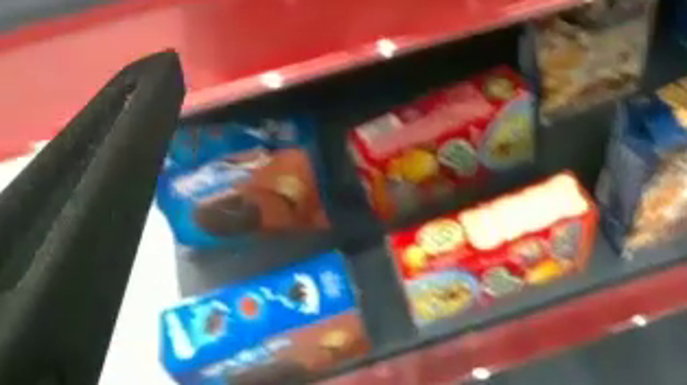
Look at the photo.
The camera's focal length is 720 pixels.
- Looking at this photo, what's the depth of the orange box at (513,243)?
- Approx. 0.525 m.
